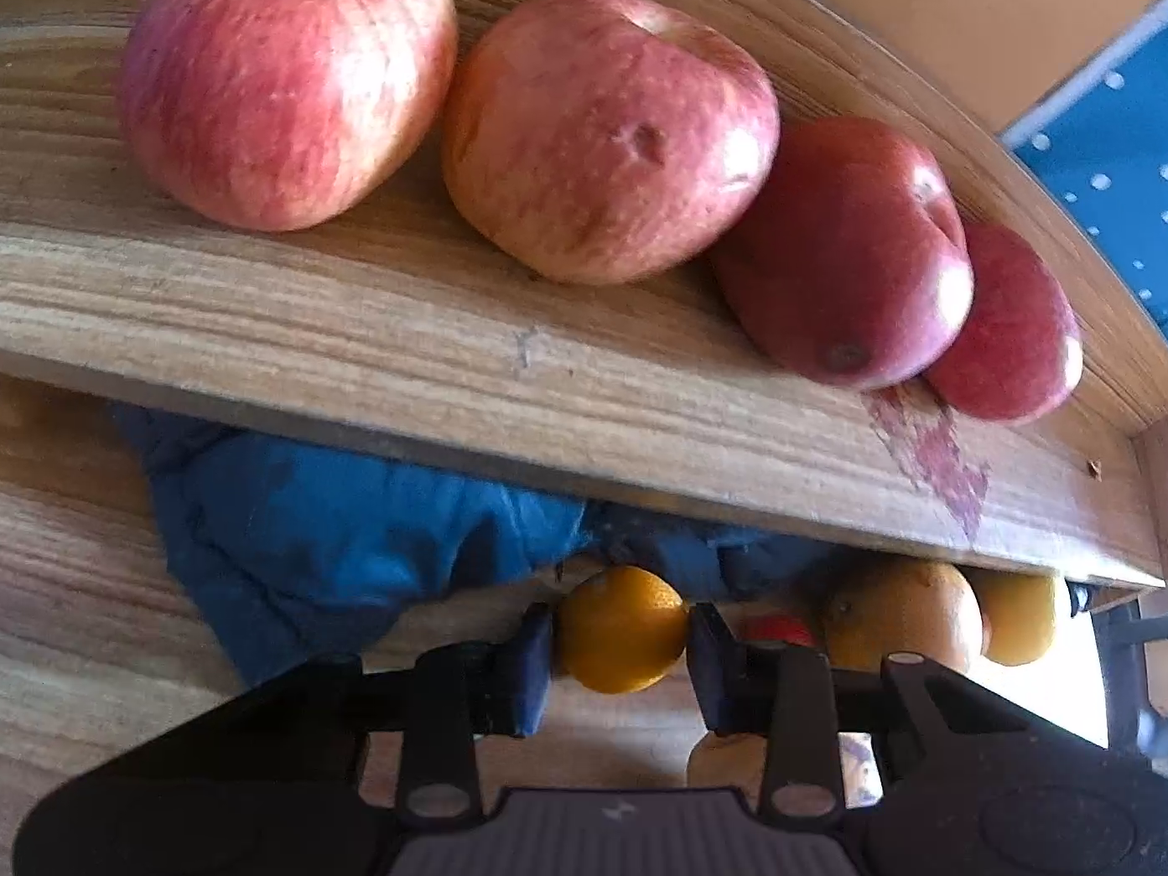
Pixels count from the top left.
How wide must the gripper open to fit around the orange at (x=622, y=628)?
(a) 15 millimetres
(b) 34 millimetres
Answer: b
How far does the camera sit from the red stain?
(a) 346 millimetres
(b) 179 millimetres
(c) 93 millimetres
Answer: b
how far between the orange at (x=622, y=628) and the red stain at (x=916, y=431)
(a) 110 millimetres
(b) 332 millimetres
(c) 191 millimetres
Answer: a
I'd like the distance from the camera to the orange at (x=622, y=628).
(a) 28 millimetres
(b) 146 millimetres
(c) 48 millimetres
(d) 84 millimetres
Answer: b
